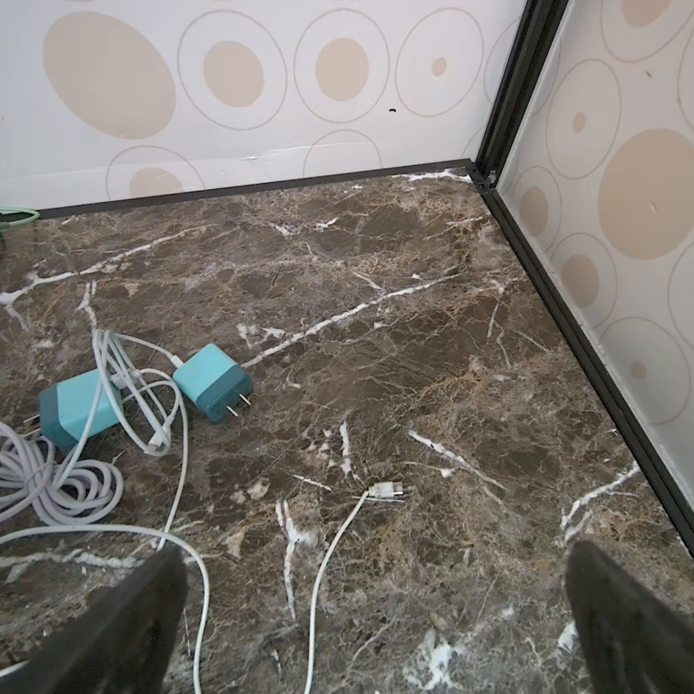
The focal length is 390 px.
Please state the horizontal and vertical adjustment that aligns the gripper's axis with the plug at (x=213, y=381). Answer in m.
left by 0.128, down by 0.070
